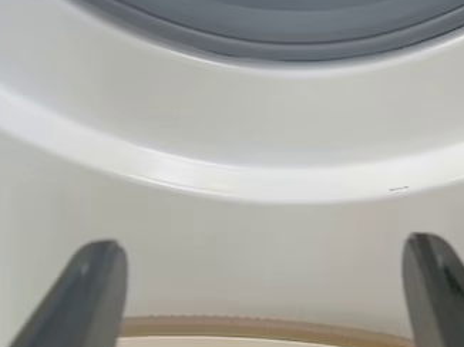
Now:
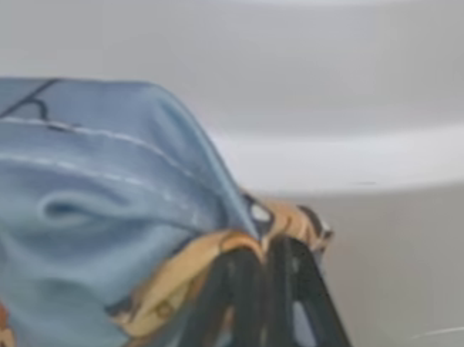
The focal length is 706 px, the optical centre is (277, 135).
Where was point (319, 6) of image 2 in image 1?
[347, 74]
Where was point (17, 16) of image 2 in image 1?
[173, 101]
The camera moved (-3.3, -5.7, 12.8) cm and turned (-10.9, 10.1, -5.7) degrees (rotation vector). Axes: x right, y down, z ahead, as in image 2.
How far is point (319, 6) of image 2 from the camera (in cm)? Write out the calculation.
Same point in image 1: (347, 74)
Lens distortion: small
Without the rotation = (347, 74) rotated by (10.9, -10.1, 5.7) degrees = (235, -64)
Parallax in x = 235 − 319 = -84 px
Pixels from centre = 235 − 277 = -42 px
Depth = (focal length × move right − pixels from centre × move ahead) / parallax = (706 × (-3.3) − (-42) × 12.8) / (-84) = (-2329.8 − (-537.6)) / (-84) = -1792.2 / (-84) = 21.3 cm
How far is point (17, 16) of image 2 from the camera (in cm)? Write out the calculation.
Same point in image 1: (173, 101)
Lens distortion: small
Without the rotation = (173, 101) rotated by (10.9, -10.1, 5.7) degrees = (47, -59)
Parallax in y = -59 − 16 = -75 px
Pixels from centre = -59 − 135 = -194 px
Depth = (focal length × move down − pixels from centre × move ahead) / parallax = (706 × (-5.7) − (-194) × 12.8) / (-75) = (-4024.2 − (-2483.2)) / (-75) = -1541 / (-75) = 20.5 cm
